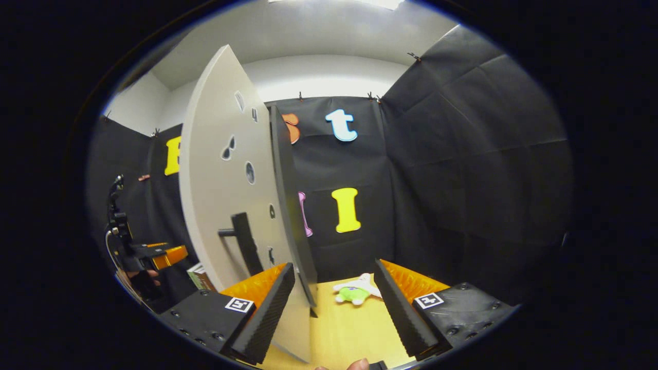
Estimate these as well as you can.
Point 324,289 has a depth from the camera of 0.706 meters.
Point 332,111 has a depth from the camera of 1.017 meters.
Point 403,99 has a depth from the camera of 0.761 meters.
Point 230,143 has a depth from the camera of 0.209 meters.
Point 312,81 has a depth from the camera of 1.055 meters.
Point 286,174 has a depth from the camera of 0.522 meters.
